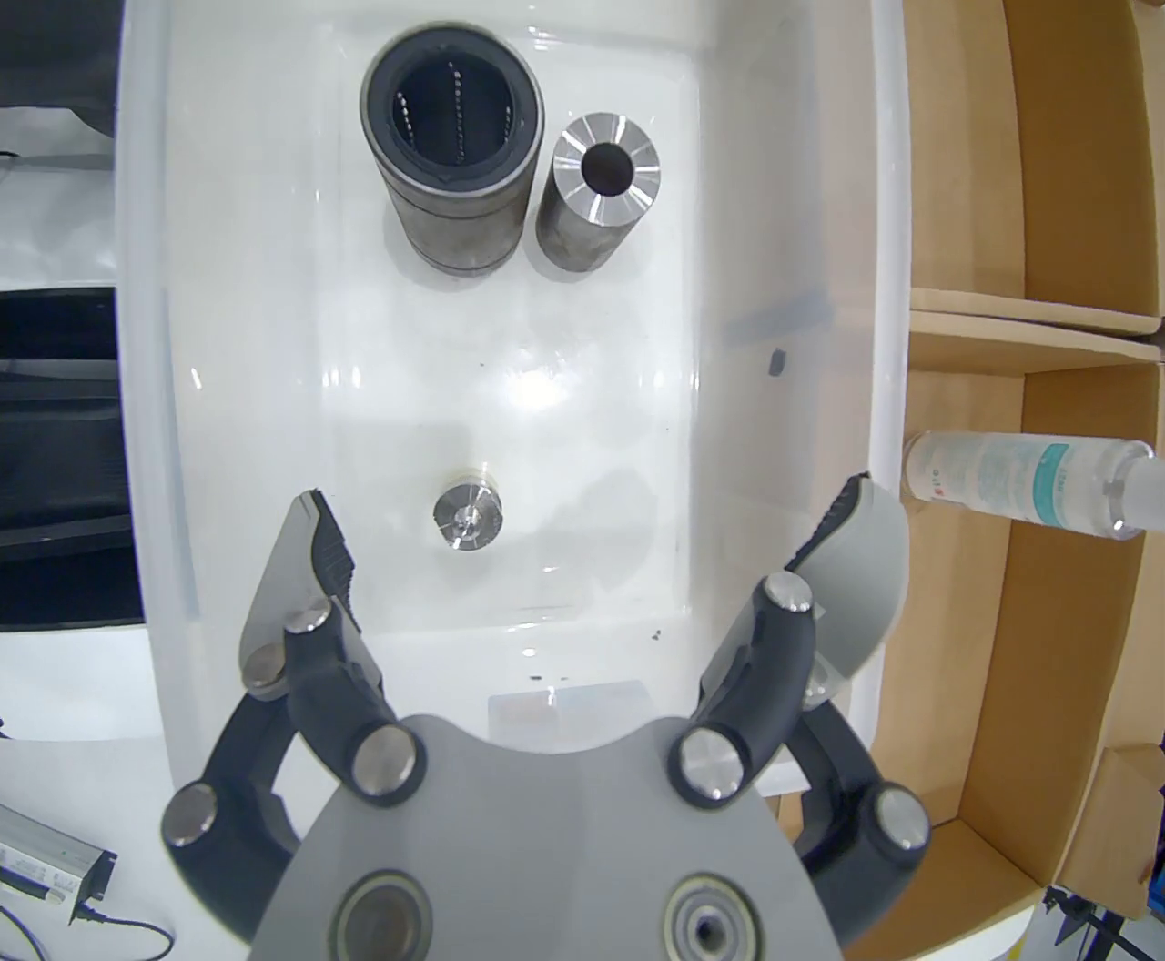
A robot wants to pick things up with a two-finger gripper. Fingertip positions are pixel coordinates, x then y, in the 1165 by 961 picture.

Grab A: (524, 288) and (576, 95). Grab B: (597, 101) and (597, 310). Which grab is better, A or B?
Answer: B

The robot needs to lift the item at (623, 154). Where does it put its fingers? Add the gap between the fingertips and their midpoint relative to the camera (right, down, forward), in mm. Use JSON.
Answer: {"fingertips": [[583, 316], [585, 94]], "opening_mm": 88, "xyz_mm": [7, -104, 174]}

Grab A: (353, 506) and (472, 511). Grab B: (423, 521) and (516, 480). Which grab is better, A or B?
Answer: B

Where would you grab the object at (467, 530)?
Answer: [[411, 497], [525, 504]]

